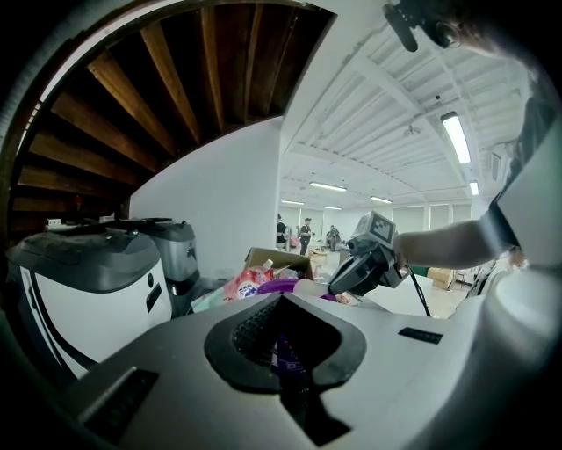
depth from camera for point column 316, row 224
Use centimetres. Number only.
494.9
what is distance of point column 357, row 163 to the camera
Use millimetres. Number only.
2544
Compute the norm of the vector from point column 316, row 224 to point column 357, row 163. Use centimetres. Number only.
276.3
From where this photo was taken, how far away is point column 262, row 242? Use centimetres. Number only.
152.8
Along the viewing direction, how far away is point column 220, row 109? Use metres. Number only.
0.953
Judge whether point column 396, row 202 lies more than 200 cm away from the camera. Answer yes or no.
Yes
